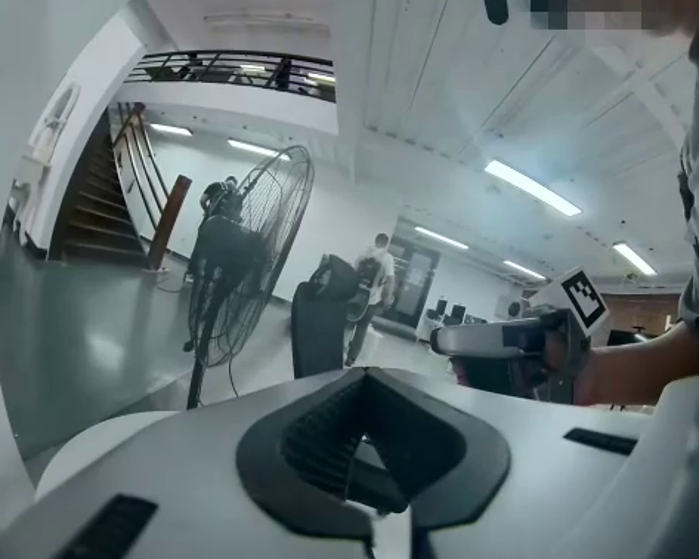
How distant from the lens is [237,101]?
2341mm

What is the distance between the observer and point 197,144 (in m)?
3.384

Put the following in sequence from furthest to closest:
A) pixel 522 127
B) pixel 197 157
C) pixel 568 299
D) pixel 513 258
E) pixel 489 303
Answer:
pixel 489 303
pixel 513 258
pixel 197 157
pixel 522 127
pixel 568 299

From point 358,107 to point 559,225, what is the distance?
3.355 metres

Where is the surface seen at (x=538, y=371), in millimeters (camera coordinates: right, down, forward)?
(177, 93, 166)

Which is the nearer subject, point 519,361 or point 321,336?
point 519,361

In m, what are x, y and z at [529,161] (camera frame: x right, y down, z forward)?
(1.946, -1.231, 1.782)

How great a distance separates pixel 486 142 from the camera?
1.831 meters

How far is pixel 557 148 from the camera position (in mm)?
1407

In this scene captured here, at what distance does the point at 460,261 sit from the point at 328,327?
494.0 centimetres

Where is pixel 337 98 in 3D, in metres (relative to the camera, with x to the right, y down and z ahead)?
(-0.134, -1.737, 1.749)

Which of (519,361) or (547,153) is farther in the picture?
(547,153)

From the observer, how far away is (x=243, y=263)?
2.328 ft

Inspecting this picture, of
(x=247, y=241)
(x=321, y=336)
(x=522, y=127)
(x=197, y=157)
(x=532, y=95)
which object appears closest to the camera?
(x=247, y=241)

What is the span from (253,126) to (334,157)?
137.8 cm

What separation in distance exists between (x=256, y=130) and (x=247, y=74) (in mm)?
969

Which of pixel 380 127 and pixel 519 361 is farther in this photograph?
pixel 380 127

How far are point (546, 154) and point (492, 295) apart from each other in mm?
4215

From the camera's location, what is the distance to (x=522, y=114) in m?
1.295

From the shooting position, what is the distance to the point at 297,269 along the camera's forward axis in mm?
3574

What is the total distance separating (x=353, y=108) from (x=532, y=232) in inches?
140.84

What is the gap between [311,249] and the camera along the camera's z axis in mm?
3558

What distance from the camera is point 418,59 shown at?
1.230m
